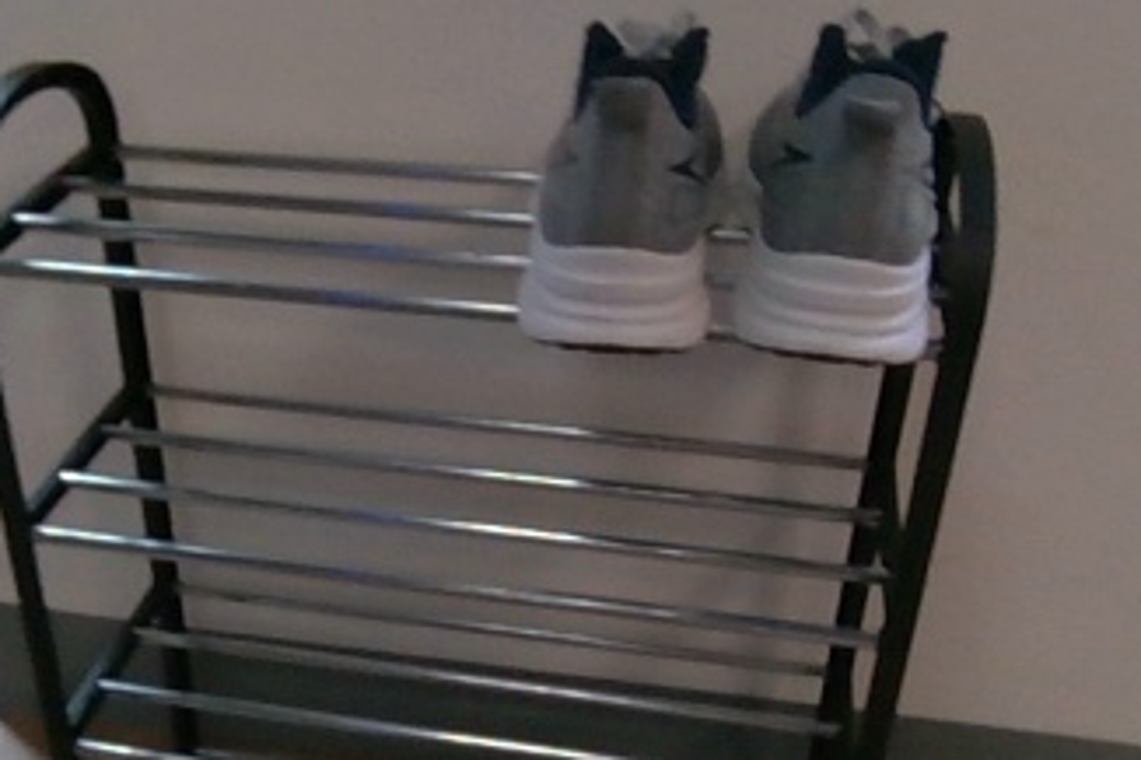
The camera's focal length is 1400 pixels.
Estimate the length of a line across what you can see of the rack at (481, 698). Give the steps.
Physical size ≈ 51.2 cm
Edge pixels: (9, 542), (917, 595)
Size in pixels = sqrt((917 - 9)^2 + (595 - 542)^2) = 910 px
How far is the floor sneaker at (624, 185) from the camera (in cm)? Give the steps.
Physical size ≈ 7.4 cm
Edge pixels: (544, 178), (714, 193)
Size in pixels = sqrt((714 - 544)^2 + (193 - 178)^2) = 171 px
Depth = focal length * physical size / size in pixels = 1400 * 7.4 / 171 = 60.6 cm
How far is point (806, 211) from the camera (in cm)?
57.1
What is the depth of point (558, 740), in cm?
108.9
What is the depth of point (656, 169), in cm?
58.0
